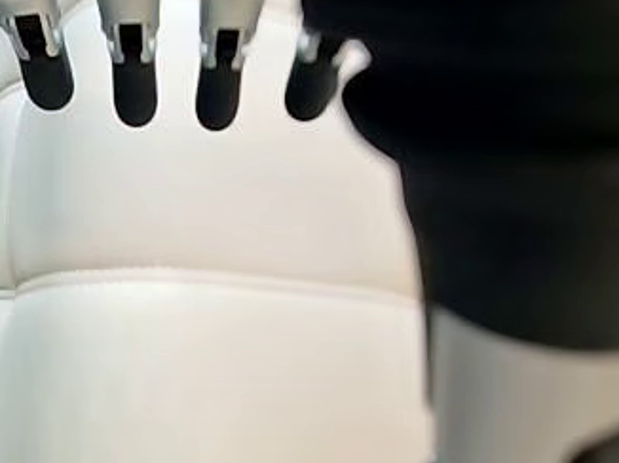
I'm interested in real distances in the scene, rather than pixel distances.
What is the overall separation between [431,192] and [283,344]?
1.094ft

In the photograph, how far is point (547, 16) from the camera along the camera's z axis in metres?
0.050

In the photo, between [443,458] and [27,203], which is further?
[27,203]

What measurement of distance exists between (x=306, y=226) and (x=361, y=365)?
10.6cm

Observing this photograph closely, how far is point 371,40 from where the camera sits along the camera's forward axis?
2.42 inches

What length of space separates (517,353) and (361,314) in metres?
0.372

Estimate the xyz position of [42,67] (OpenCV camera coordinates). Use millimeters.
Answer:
(-76, -47, 161)

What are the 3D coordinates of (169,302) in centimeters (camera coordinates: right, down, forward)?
(-8.5, 4.3, 35.4)

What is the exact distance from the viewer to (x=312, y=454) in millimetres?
394

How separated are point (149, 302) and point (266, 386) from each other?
0.091 metres

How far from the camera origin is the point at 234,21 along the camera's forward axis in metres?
0.144

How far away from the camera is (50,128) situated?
42.5 centimetres

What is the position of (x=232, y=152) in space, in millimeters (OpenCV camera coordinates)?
(-51, -51, 382)

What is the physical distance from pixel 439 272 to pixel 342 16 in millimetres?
29

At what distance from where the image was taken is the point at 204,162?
37.3 cm

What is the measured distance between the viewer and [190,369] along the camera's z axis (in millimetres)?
350

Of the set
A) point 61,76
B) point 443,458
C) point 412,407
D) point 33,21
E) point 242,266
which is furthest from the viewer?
point 412,407

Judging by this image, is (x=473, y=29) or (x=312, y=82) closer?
(x=473, y=29)

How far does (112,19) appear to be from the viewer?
151mm

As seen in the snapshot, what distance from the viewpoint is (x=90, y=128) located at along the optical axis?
1.269 ft

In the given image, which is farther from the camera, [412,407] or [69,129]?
[412,407]

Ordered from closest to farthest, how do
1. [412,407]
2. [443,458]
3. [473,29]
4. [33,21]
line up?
[473,29] < [443,458] < [33,21] < [412,407]

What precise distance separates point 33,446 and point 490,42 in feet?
1.257
